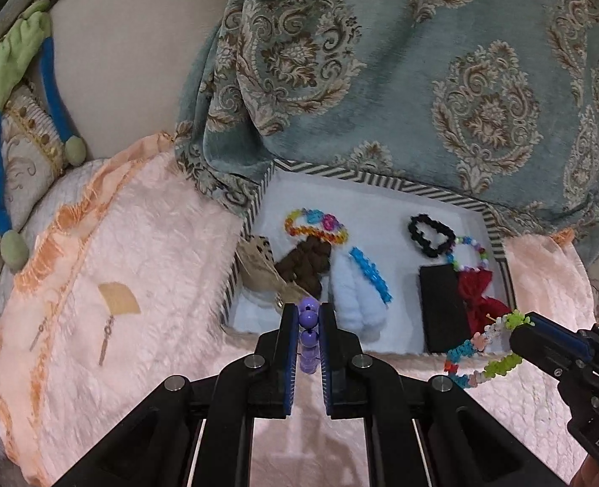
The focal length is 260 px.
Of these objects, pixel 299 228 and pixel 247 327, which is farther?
pixel 299 228

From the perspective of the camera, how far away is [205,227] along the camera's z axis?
1.030ft

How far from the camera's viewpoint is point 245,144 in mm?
344

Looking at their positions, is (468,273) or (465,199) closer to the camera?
(468,273)

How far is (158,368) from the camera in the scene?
0.204 metres

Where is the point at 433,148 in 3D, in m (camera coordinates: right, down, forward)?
(0.187, -0.134, 0.312)

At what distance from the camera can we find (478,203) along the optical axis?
1.048ft

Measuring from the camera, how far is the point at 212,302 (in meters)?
0.247

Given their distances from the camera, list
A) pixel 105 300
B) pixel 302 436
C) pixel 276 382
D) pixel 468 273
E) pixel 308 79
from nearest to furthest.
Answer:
1. pixel 276 382
2. pixel 302 436
3. pixel 105 300
4. pixel 468 273
5. pixel 308 79

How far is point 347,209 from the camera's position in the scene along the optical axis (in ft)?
1.076

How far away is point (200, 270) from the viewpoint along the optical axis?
10.84 inches

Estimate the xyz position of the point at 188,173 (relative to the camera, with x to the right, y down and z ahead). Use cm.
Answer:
(-15.9, -10.0, 33.8)

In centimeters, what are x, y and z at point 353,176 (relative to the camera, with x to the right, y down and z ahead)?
(7.2, -8.9, 33.4)

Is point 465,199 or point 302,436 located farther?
point 465,199

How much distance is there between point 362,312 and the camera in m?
0.222

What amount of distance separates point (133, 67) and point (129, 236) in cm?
32.9

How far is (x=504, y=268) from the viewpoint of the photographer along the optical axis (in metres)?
0.259

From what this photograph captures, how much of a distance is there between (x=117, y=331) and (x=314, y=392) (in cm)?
21.7

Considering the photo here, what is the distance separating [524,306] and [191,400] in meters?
0.410

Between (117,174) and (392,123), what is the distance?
44.6 cm

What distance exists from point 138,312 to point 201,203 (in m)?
0.169

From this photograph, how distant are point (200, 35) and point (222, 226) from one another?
31.3 centimetres

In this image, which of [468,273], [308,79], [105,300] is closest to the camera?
[105,300]
